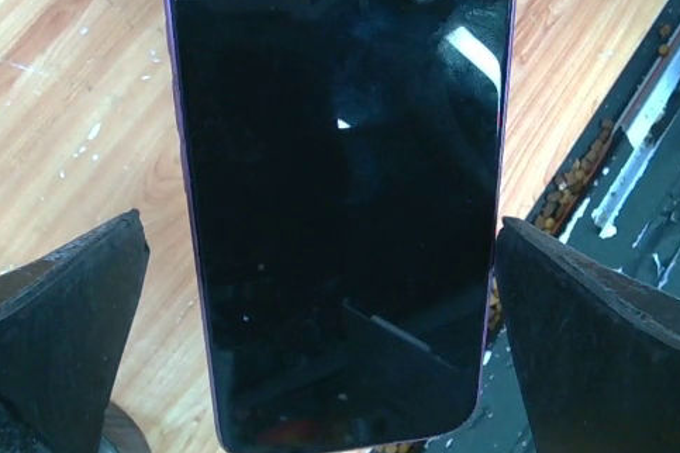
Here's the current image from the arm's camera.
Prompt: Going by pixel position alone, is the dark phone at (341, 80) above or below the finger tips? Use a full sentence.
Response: In the camera image, the dark phone at (341, 80) is above the finger tips.

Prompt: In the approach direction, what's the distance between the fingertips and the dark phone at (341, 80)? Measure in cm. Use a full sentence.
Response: The remaining forward travel before the fingers are even with the dark phone at (341, 80) is 0.9 centimeters.

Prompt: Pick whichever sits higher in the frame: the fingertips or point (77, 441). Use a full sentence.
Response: In the frame, the fingertips appear higher than point (77, 441).

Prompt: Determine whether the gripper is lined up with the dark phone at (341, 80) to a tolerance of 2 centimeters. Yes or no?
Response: no

